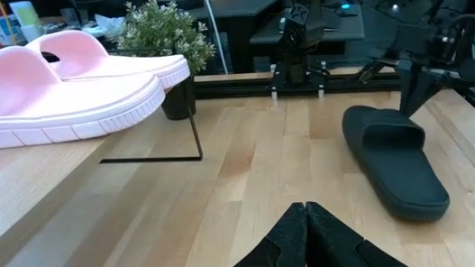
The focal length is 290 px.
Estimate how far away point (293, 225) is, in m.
0.082
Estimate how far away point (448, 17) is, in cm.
39.7
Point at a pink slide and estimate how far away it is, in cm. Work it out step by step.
Position in the image: (86, 62)
Opposite edges: (53, 53), (187, 65)
Size in pixels = √((187 - 53)² + (65 - 53)²) = 135 px
Actual size ≈ 15.9 cm
Depth = focal length × actual size / size in pixels = 290 × 15.9 / 135 = 34.2 cm
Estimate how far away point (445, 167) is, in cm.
43.0
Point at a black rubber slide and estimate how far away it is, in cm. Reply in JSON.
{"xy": [385, 136], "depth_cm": 42.6}
